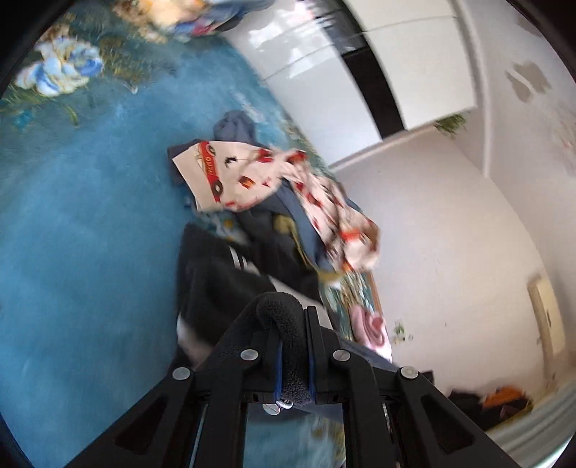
- depth at the spot at pixel x=117, y=356: 0.14 meters.
- lens-to-spot at pixel x=426, y=149 distance: 2.60 meters.
- the spot at pixel x=376, y=167 depth: 2.99 meters.
